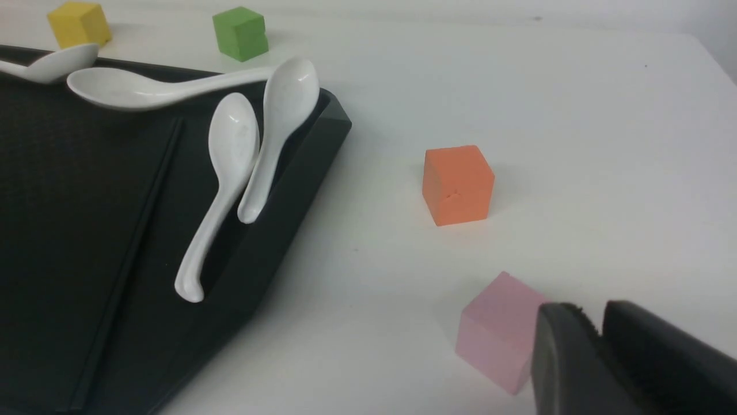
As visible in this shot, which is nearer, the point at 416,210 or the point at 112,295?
the point at 112,295

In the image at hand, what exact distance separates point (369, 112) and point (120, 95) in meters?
0.184

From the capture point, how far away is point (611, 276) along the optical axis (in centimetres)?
28.4

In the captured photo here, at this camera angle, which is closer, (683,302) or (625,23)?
(683,302)

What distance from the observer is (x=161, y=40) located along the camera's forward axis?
0.516m

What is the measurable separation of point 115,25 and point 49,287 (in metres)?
0.375

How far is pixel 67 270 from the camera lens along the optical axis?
28.6 centimetres

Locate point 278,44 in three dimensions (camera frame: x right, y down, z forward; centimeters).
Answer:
(-9.7, -16.6, 50.5)

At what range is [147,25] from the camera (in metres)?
0.546

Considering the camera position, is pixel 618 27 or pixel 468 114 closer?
pixel 468 114

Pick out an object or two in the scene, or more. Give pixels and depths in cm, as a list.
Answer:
- pink cube [498,332]: 22.2 cm

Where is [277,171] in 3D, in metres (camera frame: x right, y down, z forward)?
(-0.065, -0.029, 0.330)

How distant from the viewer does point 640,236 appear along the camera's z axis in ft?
1.008

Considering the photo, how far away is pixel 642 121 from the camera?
0.395 metres

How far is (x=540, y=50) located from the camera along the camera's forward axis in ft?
1.589

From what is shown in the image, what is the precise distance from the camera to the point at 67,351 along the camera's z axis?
25.0 cm

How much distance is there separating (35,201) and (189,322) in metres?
0.150

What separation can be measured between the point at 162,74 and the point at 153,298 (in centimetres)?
22.4
